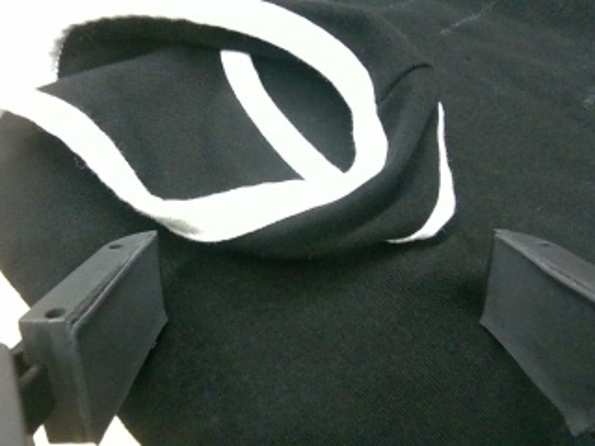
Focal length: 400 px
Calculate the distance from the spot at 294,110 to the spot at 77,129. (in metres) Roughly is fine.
My estimate is 0.08 m.
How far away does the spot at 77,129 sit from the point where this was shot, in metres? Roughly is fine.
That's 0.11 m.
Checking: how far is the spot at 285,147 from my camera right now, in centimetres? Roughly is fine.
Roughly 14 cm from the viewpoint.
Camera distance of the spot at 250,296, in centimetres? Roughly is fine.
It's about 10 cm away.
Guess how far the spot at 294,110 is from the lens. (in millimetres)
The spot at 294,110 sits about 155 mm away.
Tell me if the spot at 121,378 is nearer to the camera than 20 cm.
Yes.
